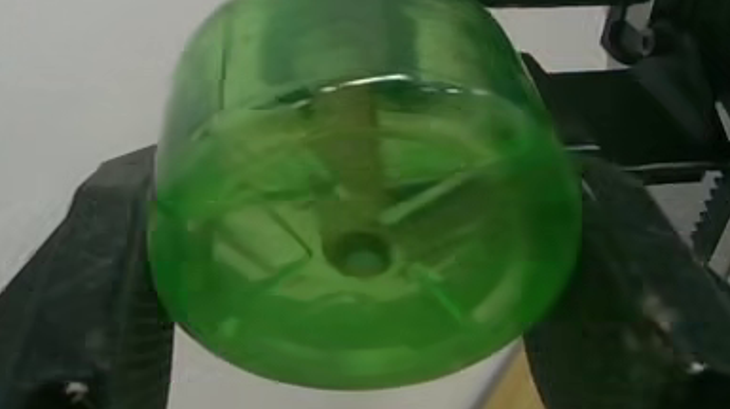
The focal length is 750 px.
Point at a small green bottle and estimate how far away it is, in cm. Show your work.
Pixel: (368, 209)
Endpoints: (156, 175), (573, 175)
Size in the image = 573 − 156 = 417 px
True size ≈ 3.7 cm
Distance = focal length × true size ÷ size in the image = 750 × 3.7 ÷ 417 = 6.7 cm
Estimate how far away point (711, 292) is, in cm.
6.2
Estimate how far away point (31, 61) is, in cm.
19.8
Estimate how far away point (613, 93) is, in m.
0.121
